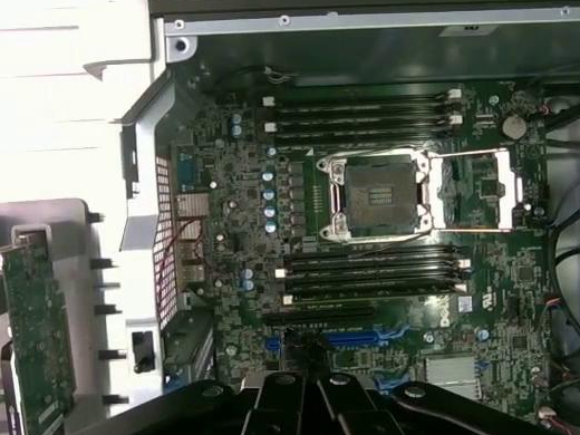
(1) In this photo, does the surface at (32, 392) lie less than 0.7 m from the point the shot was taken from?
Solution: yes
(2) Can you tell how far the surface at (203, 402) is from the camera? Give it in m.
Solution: 0.095 m
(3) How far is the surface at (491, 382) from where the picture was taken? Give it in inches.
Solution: 14.7 in
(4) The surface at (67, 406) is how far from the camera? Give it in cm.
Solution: 34.7 cm
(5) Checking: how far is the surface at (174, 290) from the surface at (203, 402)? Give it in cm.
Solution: 22.9 cm
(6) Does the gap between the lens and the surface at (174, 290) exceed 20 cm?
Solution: yes
